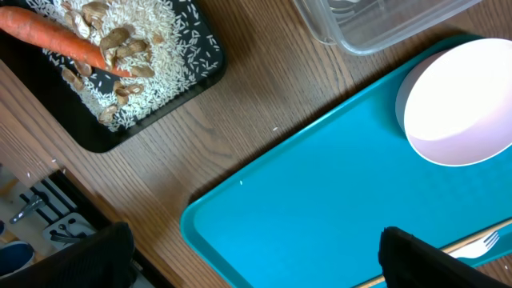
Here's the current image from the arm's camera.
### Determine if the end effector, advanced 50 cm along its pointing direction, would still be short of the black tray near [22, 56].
No

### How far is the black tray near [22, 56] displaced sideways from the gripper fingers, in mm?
Maybe 249 mm to the left.

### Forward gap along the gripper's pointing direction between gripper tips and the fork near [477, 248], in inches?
7.2 in from the fingertips.

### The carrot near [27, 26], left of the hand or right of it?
Left, as far as I can tell.

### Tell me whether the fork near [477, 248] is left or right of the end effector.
It's right for the fork near [477, 248].

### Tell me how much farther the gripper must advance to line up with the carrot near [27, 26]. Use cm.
About 19.8 cm along the axis.

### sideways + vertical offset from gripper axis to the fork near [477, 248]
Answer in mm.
The sideways and vertical offset from the gripper's axis to the fork near [477, 248] is 299 mm to the right and 207 mm down.

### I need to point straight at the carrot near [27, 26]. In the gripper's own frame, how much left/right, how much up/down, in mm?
Shift 218 mm to the left and 65 mm up.

